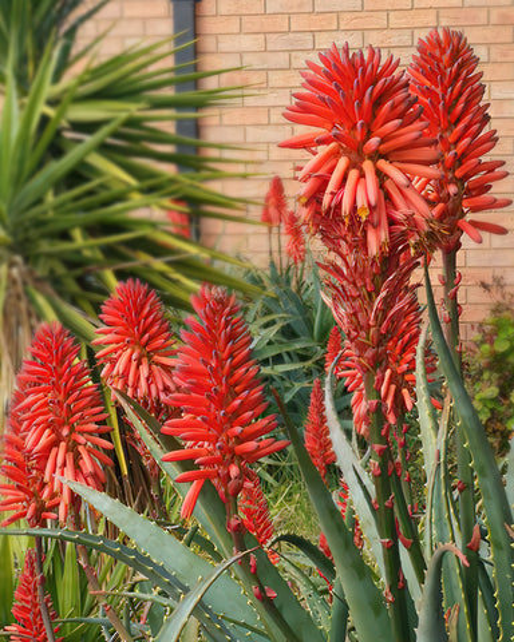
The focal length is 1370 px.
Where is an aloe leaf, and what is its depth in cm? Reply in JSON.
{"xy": [352, 476], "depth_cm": 151.8}
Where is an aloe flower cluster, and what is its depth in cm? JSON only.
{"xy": [218, 401], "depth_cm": 135.9}
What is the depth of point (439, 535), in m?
1.683
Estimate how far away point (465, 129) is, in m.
1.629
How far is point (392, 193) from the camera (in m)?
1.428
